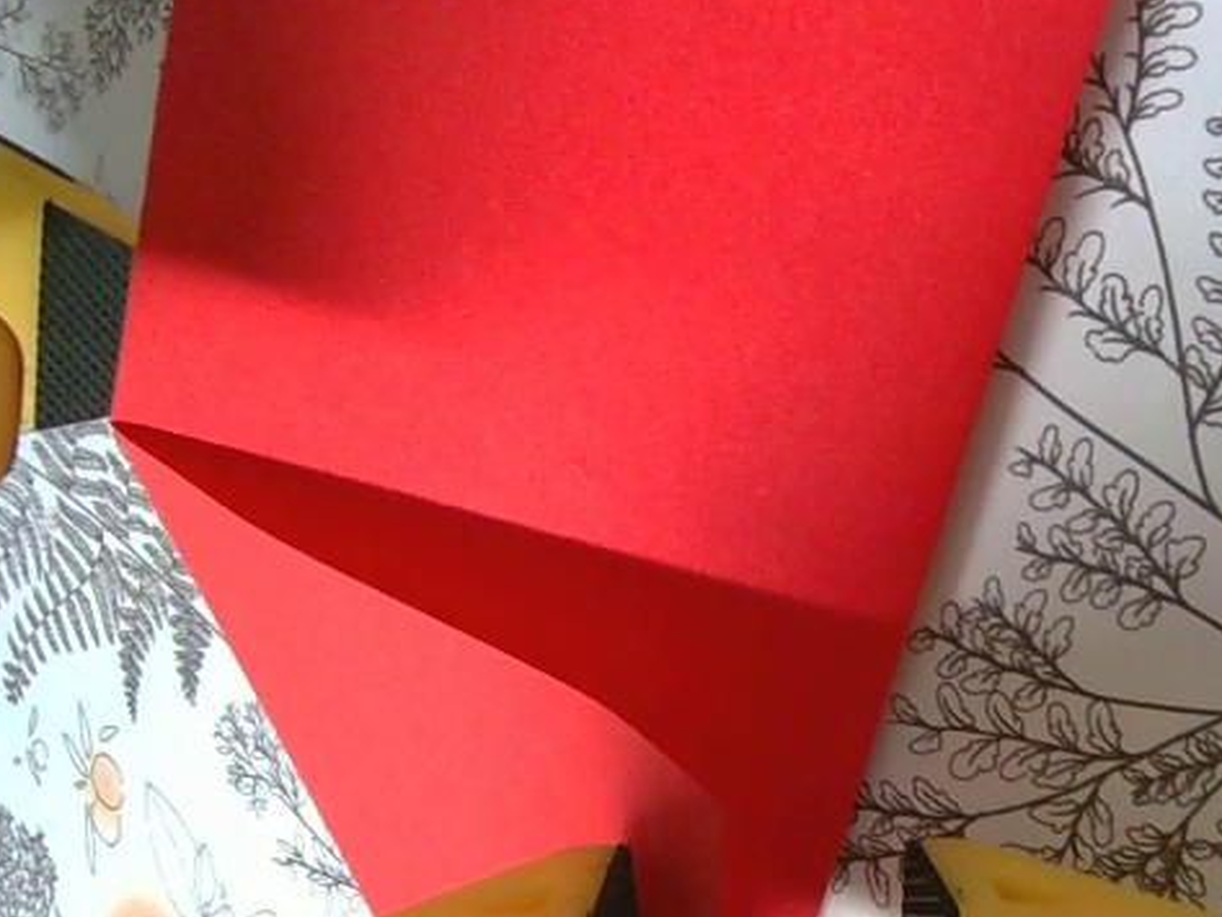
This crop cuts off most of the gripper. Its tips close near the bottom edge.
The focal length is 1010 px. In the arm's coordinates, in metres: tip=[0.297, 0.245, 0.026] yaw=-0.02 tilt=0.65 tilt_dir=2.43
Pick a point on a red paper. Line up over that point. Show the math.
Red paper: at (587, 220)
Where the gripper would land: (833, 844)
Offset right in the picture ≈ -0.024 m
Offset up in the picture ≈ 0.066 m
Picture right, in the arm's axes = (cos(yaw), sin(yaw)) = (cos(-0.02), sin(-0.02)) = (1.000, -0.020)
Picture up, in the arm's axes = (-sin(yaw), cos(yaw)) = (0.020, 1.000)
Move = offset right × picture right + offset up × picture up = -0.024 × (1.000, -0.020) + 0.066 × (0.020, 1.000) = (-0.023, 0.066) m
Goal = tip + move = (0.297, 0.245) + (-0.023, 0.066) = (0.274, 0.311) m
Length of the move = √((-0.023)² + 0.066²) = 0.070 m
Lined up before moving (within 0.02 m)? 0.070 ≥ 0.02, so no
